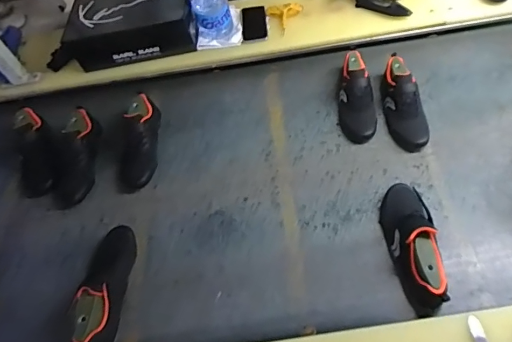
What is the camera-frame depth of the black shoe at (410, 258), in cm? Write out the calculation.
Opposite edges: (392, 184), (437, 312)
Physical size across the view ≈ 27.0 cm
Apparent size = √((437 − 392)² + (312 − 184)²) = 136 px
Focal length ≈ 430 px
Depth = focal length × physical size / apparent size = 430 × 27.0 / 136 = 85.4 cm
